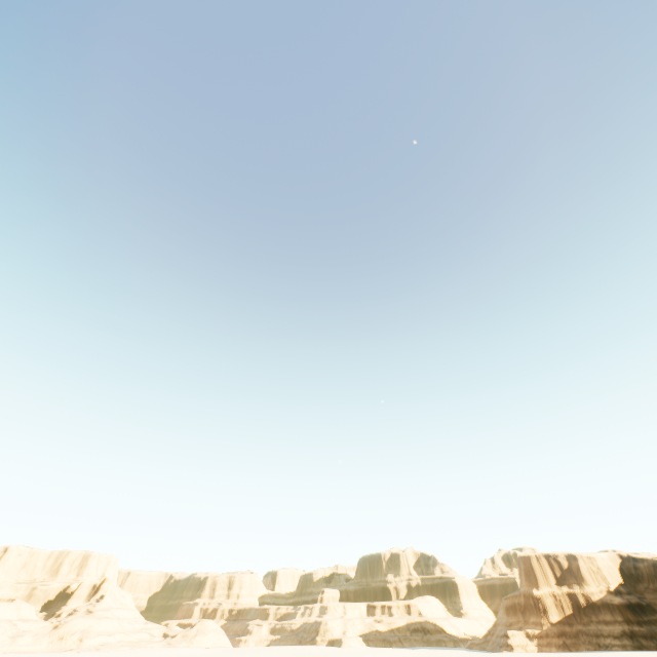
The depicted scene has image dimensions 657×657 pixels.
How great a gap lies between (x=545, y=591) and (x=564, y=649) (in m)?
8.56

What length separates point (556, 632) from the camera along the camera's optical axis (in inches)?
2314

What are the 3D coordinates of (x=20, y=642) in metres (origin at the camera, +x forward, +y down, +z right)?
(66.38, 63.37, -62.33)

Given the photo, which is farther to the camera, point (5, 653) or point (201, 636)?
point (201, 636)

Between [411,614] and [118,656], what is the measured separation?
61.5 metres

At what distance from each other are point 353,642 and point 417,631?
50.6ft

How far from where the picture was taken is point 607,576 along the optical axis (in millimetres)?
63000

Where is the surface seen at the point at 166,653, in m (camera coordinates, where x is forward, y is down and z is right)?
(62.88, 62.19, -30.95)

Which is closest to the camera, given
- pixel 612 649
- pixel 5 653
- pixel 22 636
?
pixel 612 649

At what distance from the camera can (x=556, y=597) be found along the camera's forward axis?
206 ft

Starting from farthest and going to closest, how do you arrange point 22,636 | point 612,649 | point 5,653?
point 22,636 > point 5,653 > point 612,649

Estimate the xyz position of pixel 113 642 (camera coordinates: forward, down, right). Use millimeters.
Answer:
(70938, 67723, -46442)

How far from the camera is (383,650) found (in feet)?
209

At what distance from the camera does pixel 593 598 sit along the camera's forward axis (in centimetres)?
6069

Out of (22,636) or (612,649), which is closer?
(612,649)

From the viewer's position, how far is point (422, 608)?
3147 inches

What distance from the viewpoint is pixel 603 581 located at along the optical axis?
62.5m

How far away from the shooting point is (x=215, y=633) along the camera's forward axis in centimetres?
7769

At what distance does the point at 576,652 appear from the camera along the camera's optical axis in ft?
175

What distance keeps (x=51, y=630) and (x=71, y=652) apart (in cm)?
1450

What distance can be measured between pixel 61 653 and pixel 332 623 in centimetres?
5219

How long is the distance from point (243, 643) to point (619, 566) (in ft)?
278

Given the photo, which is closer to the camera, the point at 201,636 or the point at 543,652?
the point at 543,652
